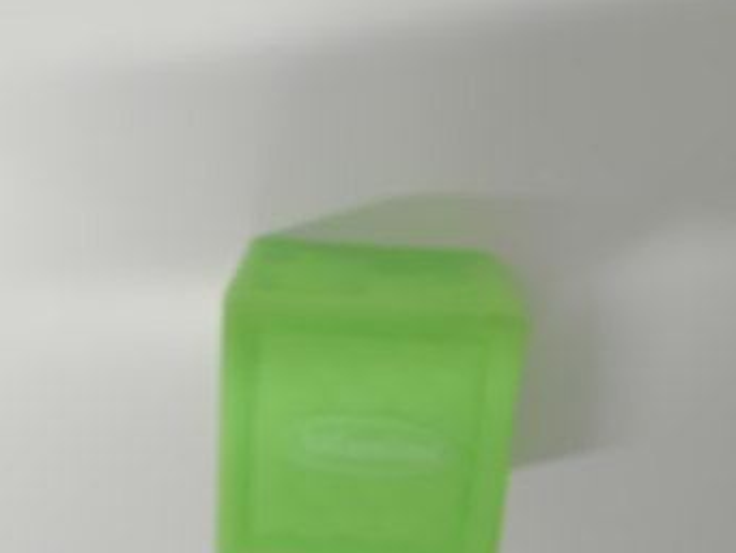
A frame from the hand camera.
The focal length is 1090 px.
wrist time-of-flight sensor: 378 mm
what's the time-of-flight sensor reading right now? the time-of-flight sensor reads 378 mm.
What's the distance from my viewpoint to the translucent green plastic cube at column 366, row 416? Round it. 19 centimeters
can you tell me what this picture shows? it's a blurry view of a see-through green, boxy plastic object against a plain pale background, with soft shadows around it.
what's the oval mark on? the faint oval mark is on the front face of the green plastic object.
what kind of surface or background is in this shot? a plain, pale grey-white surface
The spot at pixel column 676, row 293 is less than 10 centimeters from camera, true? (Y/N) N
